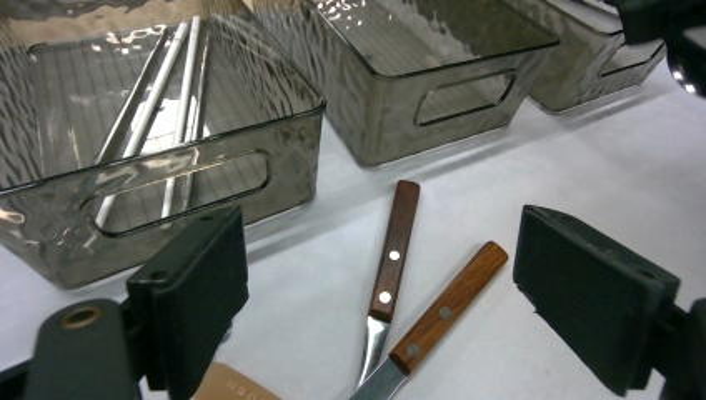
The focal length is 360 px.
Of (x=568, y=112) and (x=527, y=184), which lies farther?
(x=568, y=112)

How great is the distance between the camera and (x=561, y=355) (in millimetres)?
193

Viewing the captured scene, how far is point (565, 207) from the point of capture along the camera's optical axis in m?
0.260

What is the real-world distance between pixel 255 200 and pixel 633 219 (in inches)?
10.45

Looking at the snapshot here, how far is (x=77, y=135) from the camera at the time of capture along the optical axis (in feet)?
0.823

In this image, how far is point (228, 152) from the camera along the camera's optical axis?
0.552 ft

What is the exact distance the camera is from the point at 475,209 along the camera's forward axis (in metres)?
0.250

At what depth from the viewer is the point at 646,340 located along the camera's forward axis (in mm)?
63

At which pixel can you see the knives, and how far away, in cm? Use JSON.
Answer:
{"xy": [445, 312], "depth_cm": 19.1}

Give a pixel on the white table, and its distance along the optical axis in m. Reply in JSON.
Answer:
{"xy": [585, 167], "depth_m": 0.290}

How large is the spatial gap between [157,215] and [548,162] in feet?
0.941

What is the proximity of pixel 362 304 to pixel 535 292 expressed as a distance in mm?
123

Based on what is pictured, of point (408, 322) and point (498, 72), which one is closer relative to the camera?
point (408, 322)

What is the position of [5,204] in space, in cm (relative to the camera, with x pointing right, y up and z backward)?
(-12.9, -0.1, -13.3)

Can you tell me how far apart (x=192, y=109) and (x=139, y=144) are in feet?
0.161

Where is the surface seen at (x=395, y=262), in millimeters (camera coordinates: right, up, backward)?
(24, -35, -207)

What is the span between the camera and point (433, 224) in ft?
0.783

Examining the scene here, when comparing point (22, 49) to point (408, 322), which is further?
point (22, 49)

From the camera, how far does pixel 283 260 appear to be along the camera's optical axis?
0.210 meters
